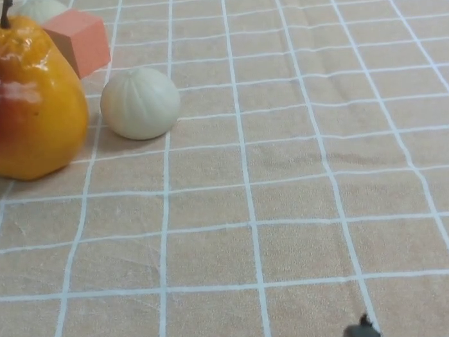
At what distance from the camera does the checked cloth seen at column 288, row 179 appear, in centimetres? The checked cloth seen at column 288, row 179 sits about 33.2 centimetres away.
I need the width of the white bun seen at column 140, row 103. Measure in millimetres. Something like 51 millimetres.
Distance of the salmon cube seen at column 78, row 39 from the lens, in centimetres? It's 41.9 centimetres away.
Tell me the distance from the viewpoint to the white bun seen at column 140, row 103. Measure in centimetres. Close to 35.7 centimetres.
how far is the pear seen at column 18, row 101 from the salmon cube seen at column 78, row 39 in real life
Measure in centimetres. Approximately 13.1 centimetres.
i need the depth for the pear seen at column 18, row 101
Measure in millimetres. Roughly 308 millimetres from the viewpoint.
